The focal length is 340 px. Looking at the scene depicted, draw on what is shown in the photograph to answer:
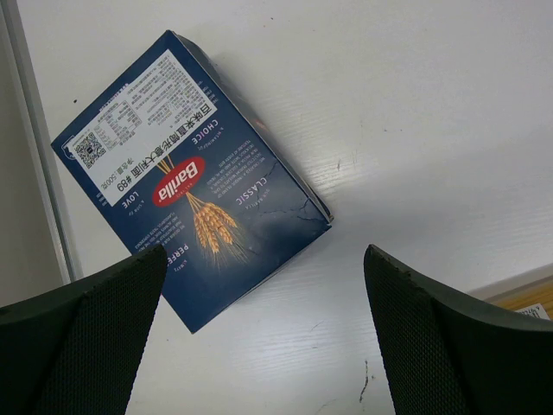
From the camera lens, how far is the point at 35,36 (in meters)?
0.360

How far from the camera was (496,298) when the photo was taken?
0.935ft

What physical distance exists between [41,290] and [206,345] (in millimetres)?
221

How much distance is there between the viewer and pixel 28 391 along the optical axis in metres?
0.071

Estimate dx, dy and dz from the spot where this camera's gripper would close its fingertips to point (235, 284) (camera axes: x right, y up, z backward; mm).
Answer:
(-24, -38, -103)

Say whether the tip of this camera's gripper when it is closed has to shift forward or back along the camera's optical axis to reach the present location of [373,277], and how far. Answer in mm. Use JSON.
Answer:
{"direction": "back", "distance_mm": 20}

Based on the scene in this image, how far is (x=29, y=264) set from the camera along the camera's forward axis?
1.309 feet

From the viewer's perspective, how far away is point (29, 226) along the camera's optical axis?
1.301 ft

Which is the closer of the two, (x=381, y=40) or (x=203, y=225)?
(x=203, y=225)

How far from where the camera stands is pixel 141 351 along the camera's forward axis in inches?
4.86

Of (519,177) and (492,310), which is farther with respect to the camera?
(519,177)

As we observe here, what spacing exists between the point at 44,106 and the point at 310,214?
322 mm

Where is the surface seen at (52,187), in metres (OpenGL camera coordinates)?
(-0.253, 0.027, -0.379)

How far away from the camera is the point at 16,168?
39.3 centimetres

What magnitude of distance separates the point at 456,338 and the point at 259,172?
0.193 meters

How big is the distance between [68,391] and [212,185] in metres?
0.181

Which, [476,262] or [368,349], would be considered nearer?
[476,262]

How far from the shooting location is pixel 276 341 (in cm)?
32.7

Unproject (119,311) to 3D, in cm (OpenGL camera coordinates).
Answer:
(-5.0, -3.2, -10.7)

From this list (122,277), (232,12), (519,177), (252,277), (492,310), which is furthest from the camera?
(232,12)

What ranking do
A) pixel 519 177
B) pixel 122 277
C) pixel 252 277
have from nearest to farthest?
pixel 122 277 < pixel 252 277 < pixel 519 177

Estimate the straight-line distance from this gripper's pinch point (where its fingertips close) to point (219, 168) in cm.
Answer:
11.8

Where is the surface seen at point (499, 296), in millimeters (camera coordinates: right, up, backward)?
(189, -73, -284)

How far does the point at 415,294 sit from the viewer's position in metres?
0.089

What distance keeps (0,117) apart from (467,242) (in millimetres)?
514

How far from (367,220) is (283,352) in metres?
0.150

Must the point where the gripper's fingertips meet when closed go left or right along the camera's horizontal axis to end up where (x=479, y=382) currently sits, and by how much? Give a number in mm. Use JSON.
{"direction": "right", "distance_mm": 43}
